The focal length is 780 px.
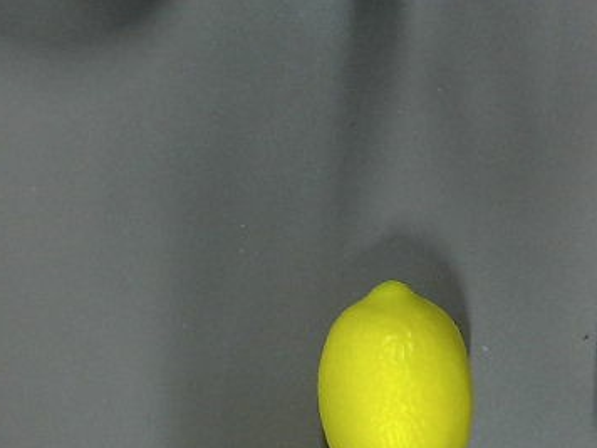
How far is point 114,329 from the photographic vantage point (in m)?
0.38

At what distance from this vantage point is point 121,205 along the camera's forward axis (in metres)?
0.38

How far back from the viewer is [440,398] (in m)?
0.30

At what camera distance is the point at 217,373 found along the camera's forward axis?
36.9cm

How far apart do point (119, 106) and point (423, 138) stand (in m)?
0.14

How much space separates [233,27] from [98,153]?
88 mm

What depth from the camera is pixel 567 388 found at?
344mm

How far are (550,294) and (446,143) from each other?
0.274 ft

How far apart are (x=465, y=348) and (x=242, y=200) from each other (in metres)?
0.12

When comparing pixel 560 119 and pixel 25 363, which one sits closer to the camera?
pixel 560 119

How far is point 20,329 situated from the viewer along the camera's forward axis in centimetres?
38.4

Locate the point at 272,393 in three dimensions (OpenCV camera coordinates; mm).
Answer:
(-12, 79, 365)

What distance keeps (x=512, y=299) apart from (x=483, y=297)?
13 mm

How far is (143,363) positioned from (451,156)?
0.17 m

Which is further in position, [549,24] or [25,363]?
[25,363]

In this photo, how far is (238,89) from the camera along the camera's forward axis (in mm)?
366

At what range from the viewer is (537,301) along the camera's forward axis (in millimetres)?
346

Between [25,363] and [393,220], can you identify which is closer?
[393,220]

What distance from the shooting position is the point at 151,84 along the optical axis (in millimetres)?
372

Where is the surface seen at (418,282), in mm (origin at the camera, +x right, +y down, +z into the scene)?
(55, 27, 354)

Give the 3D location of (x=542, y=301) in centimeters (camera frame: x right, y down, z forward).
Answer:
(11.1, 3.5, 34.5)
